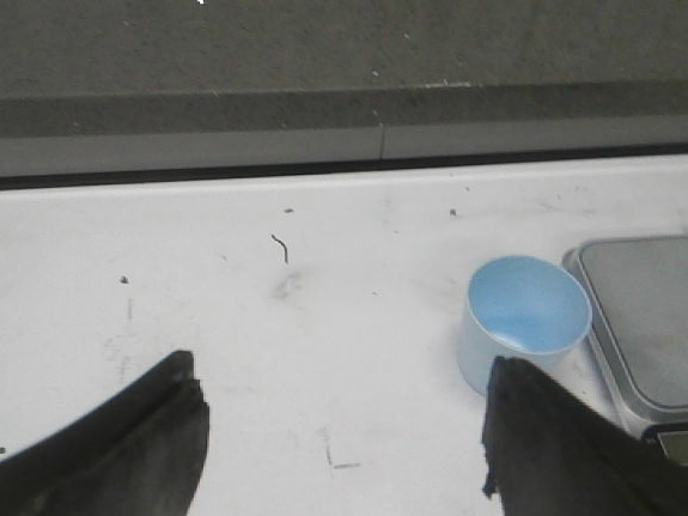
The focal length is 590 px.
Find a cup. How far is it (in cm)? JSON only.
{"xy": [527, 308], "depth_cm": 41.3}
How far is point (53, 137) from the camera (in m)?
0.490
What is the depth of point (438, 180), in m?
0.552
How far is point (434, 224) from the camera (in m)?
0.515
